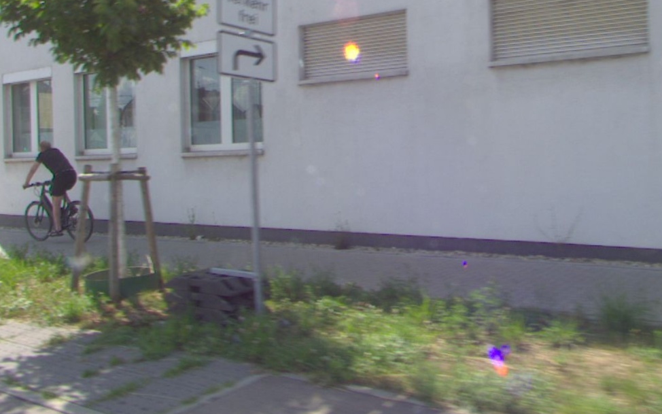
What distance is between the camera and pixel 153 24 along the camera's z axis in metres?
6.66

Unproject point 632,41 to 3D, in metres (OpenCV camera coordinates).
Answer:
(3.50, -1.85, 7.30)

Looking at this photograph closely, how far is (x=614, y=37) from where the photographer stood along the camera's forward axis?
743 centimetres

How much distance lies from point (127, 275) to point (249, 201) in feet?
13.8

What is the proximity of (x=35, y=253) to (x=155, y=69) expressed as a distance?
524cm

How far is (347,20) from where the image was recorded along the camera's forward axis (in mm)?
9782

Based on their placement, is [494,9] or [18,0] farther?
[494,9]

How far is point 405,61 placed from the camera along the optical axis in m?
9.25

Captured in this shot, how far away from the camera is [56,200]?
12.5 metres

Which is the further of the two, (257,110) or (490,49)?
(257,110)

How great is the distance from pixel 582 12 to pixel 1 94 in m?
13.3

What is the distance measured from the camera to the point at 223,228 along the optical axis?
11.5 m

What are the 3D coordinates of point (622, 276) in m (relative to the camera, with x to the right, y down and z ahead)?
(3.09, 0.71, 6.83)

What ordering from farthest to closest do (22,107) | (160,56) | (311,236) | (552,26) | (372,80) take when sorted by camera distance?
(22,107) > (311,236) > (372,80) > (552,26) > (160,56)

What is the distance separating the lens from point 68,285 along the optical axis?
25.3 feet

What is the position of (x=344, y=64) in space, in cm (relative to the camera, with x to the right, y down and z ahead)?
(21, -206, 997)

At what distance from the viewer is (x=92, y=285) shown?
6.82 m

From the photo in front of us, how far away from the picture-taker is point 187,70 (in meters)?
12.2

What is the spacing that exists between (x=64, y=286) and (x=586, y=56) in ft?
20.9

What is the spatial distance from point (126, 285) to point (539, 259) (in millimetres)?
4645

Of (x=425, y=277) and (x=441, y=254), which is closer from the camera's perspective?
(x=425, y=277)

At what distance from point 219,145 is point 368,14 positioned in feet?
12.3

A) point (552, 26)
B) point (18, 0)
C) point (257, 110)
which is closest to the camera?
point (18, 0)
